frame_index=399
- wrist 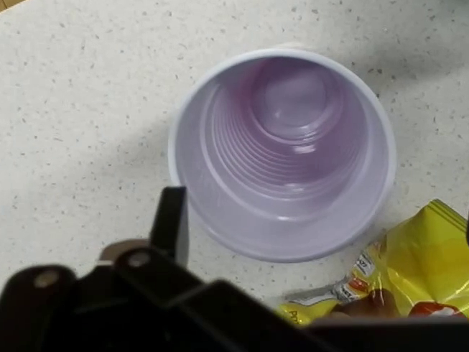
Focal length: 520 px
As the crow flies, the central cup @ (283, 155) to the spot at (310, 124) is 3 cm.
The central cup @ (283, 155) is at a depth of 31 cm.
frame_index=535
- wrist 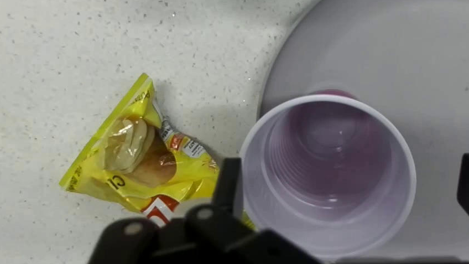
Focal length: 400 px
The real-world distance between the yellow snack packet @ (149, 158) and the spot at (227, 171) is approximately 18 cm.
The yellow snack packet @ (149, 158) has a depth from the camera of 31 cm.
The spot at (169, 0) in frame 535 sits 32 cm from the camera.
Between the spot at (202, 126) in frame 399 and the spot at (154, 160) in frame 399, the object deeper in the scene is the spot at (154, 160) in frame 399.
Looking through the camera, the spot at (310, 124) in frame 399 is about 33 cm away.
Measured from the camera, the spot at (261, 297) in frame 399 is 38 cm away.
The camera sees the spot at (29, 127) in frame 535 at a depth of 38 cm.
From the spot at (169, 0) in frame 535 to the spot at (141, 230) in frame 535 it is 25 cm.
